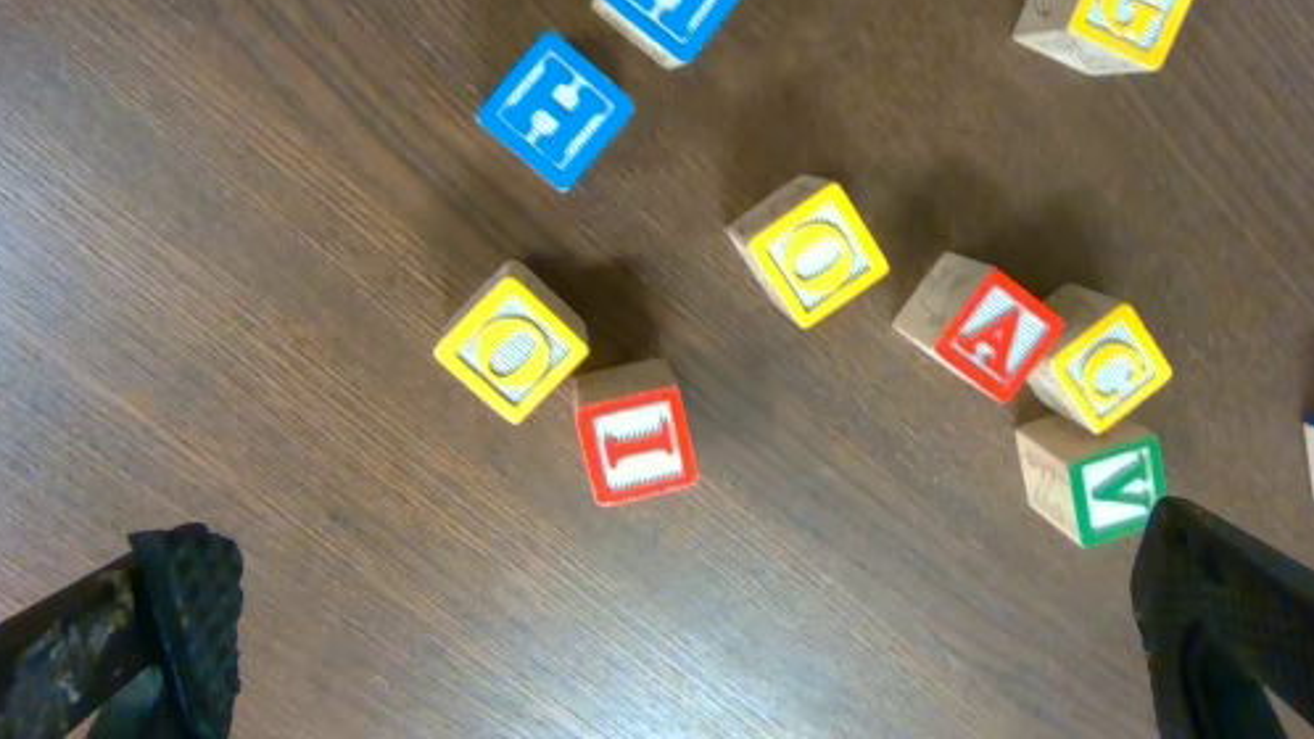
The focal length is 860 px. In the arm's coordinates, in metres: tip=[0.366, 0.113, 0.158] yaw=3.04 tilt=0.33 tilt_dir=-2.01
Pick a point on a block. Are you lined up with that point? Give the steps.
Block: at (515, 344)
Where the gripper would land: (593, 298)
Error right in the picture ≈ -0.022 m
Error up in the picture ≈ -0.006 m
Picture right, in the arm's axes = (cos(yaw), sin(yaw)) = (cos(3.04), sin(3.04)) = (-0.995, 0.101)
Picture up, in the arm's axes = (-sin(yaw), cos(yaw)) = (-0.101, -0.995)
Move = error right × picture right + error up × picture up = -0.022 × (-0.995, 0.101) + (-0.006) × (-0.101, -0.995) = (0.022, 0.004) m
Target = tip + move = (0.366, 0.113) + (0.022, 0.004) = (0.388, 0.117) m
Length of the move = √(0.022² + 0.004²) = 0.022 m
Lined up (within 0.02 m)? 0.022 ≥ 0.02, so no
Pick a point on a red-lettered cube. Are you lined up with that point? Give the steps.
Red-lettered cube: at (634, 420)
Where the gripper would land: (593, 298)
Error right in the picture ≈ 0.010 m
Error up in the picture ≈ -0.029 m
Picture right, in the arm's axes = (cos(yaw), sin(yaw)) = (cos(3.04), sin(3.04)) = (-0.995, 0.101)
Picture up, in the arm's axes = (-sin(yaw), cos(yaw)) = (-0.101, -0.995)
Move = error right × picture right + error up × picture up = 0.010 × (-0.995, 0.101) + (-0.029) × (-0.101, -0.995) = (-0.007, 0.030) m
Target = tip + move = (0.366, 0.113) + (-0.007, 0.030) = (0.359, 0.143) m
Length of the move = √((-0.007)² + 0.030²) = 0.031 m
Lined up (within 0.02 m)? 0.031 ≥ 0.02, so no
